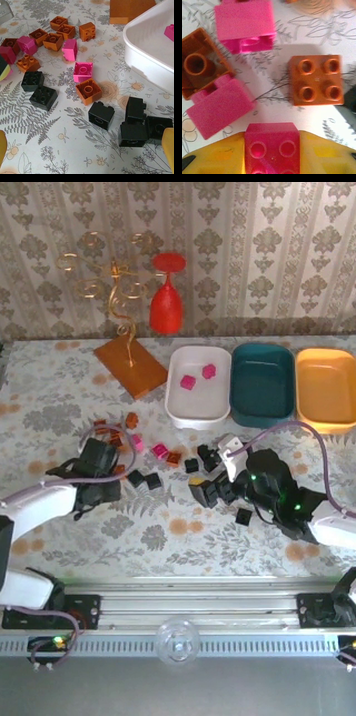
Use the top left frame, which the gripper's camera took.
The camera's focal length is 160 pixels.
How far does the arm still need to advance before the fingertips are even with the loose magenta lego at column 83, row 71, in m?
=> 0.191 meters
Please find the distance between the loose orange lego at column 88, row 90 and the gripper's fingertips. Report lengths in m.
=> 0.165 meters
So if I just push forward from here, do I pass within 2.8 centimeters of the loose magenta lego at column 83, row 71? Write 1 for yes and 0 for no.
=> 0
